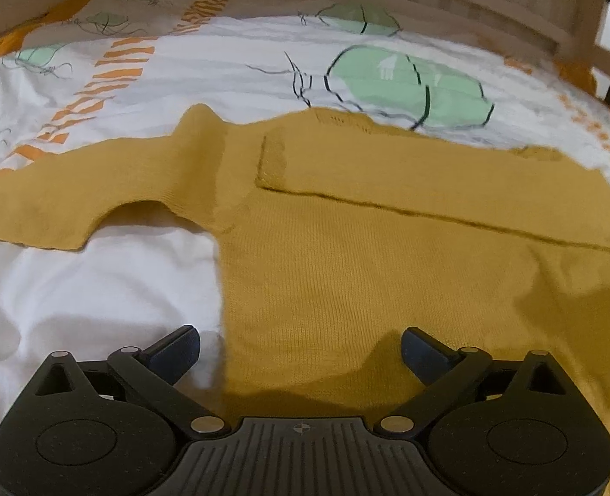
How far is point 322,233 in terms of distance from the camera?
0.17 metres

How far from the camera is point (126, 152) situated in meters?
0.20

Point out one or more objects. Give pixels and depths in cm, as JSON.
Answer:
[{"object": "patterned bedsheet", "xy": [89, 279], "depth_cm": 14.1}, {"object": "mustard sweater", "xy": [348, 249], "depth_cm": 16.9}]

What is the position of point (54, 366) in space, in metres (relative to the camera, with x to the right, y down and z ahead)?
(-0.075, 0.035, 0.070)

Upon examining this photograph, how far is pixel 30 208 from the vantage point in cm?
16.3

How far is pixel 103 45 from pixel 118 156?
0.40 meters

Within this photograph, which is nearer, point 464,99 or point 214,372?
point 214,372

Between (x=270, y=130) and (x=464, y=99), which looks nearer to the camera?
(x=270, y=130)

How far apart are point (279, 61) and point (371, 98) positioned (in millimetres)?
152

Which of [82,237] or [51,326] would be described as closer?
[51,326]

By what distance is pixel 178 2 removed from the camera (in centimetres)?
64.0

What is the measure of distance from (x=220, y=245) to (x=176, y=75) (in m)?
0.32

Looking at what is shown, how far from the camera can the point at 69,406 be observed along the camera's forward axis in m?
0.05

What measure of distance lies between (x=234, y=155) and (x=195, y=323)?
0.428ft

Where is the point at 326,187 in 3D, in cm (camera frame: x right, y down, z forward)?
(1.3, -3.8, 20.2)

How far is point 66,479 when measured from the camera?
0.03 m

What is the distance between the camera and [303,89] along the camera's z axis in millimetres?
346

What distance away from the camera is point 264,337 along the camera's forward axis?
0.430 ft
